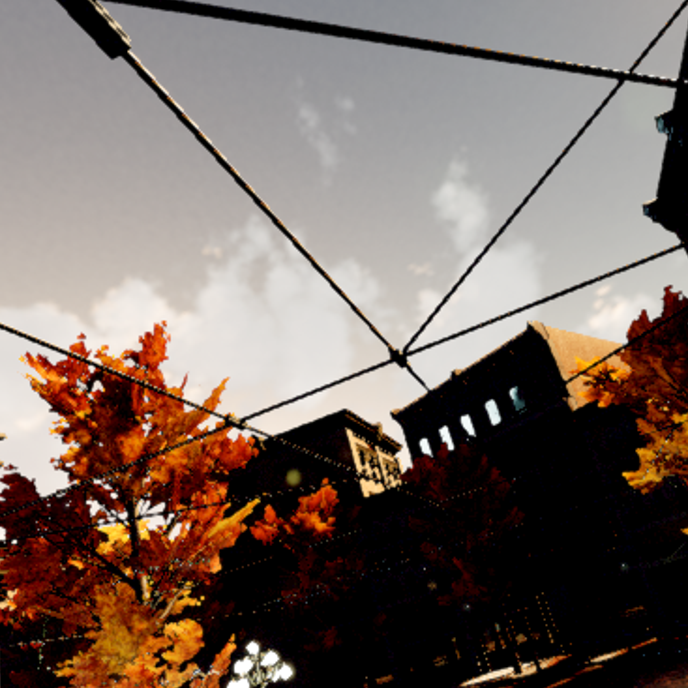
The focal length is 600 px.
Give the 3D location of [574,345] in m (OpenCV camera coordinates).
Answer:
(11.58, 0.21, 29.70)

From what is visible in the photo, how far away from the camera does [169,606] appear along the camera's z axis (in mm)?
11918

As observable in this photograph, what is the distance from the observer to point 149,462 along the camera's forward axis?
11.5 metres

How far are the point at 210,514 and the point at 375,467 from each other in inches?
1069

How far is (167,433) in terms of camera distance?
11.8 meters

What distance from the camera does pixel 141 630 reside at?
10.4 meters

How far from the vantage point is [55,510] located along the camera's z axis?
1056cm

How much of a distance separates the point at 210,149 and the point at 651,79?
1678 millimetres

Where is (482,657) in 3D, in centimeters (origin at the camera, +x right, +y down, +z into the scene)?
(657, 1489, 2689)

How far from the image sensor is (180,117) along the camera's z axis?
1.99m

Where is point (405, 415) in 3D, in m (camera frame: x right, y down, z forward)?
(3.59, 4.23, 34.07)

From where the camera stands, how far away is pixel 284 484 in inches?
1358

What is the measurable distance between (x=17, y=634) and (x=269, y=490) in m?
17.4

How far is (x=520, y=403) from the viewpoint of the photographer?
28.9m

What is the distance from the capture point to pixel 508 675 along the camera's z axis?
24063 mm

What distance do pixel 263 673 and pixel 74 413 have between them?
6653 millimetres
